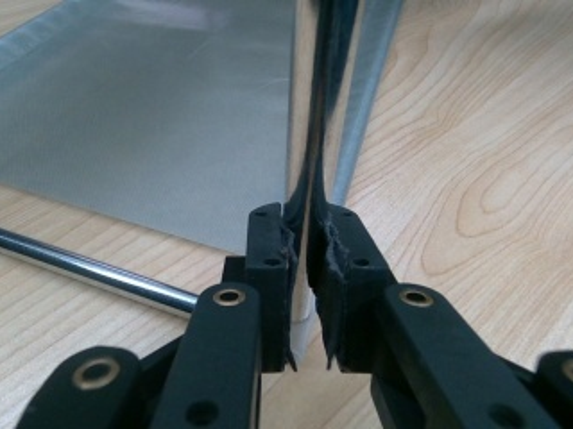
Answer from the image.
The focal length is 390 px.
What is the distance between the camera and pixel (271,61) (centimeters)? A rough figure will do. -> Approximately 27 centimeters
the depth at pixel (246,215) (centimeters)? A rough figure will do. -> Approximately 18 centimeters
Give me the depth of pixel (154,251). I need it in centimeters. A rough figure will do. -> Approximately 17 centimeters
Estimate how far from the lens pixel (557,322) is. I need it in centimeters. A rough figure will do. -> Approximately 16 centimeters
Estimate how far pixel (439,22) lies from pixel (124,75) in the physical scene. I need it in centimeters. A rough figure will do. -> Approximately 26 centimeters
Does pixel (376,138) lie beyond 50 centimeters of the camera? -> No
